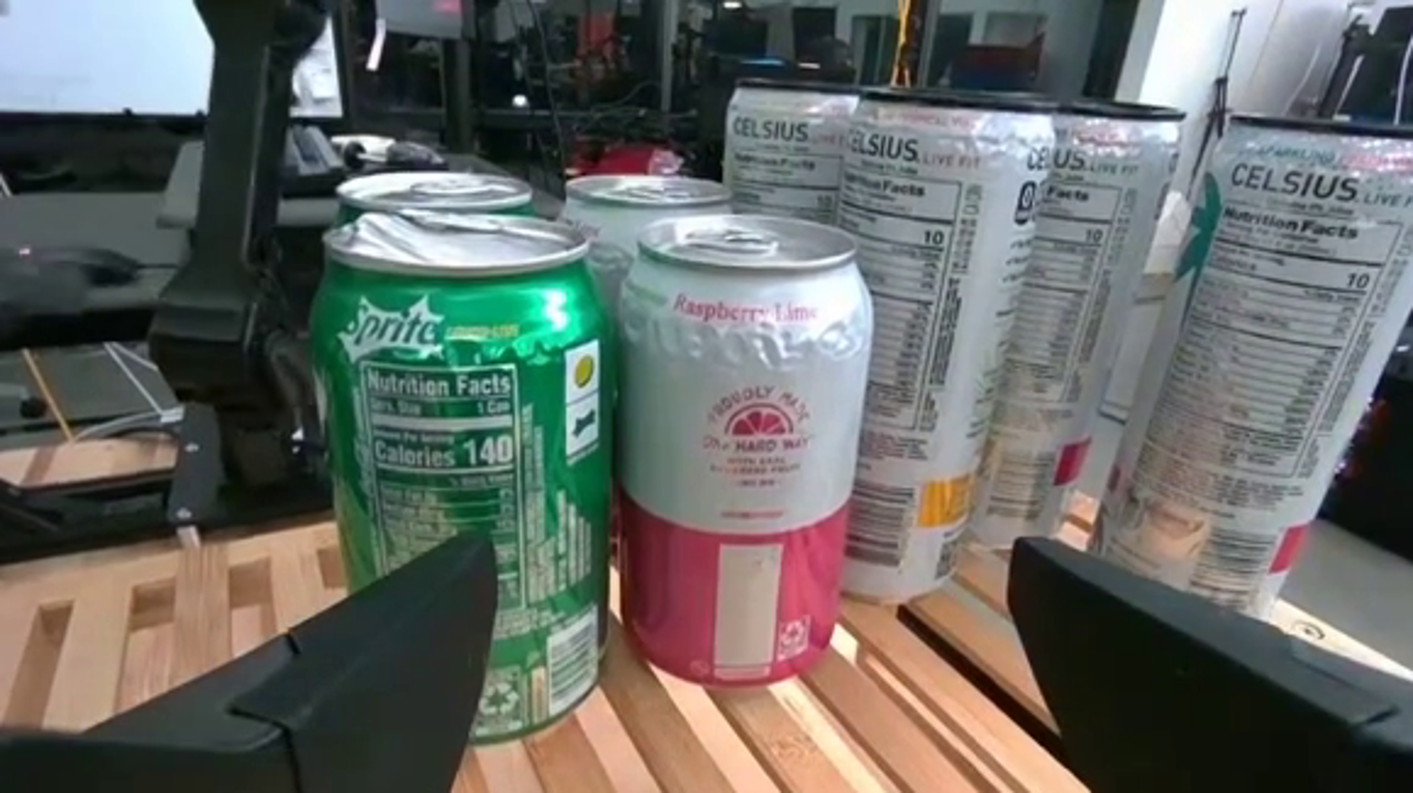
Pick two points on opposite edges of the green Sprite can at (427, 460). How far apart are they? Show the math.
Physical size ≈ 6.0 cm
Opposite edges: (329, 472), (608, 439)
Apparent size = √((608 - 329)² + (472 - 439)²) = 281 px
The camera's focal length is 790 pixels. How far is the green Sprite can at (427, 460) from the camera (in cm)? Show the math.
Distance = focal length · physical size / apparent size = 790 · 6.0 / 281 = 16.9 cm
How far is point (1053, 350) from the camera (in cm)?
25.5
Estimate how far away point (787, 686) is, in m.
0.23
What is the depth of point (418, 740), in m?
0.08
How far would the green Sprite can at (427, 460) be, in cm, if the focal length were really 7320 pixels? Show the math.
Distance = focal length · physical size / apparent size = 7320 · 6.0 / 281 = 156.3 cm
